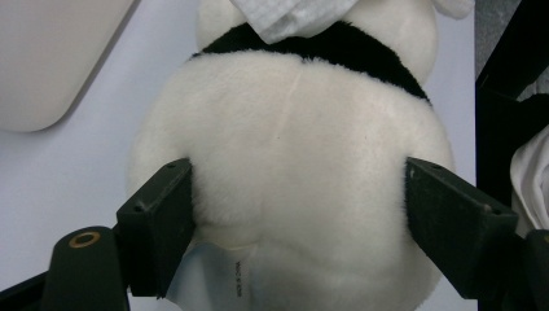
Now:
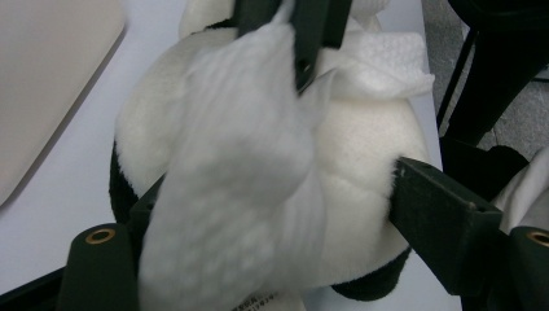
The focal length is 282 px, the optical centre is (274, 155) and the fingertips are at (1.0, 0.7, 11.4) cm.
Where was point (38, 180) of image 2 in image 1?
[88, 102]
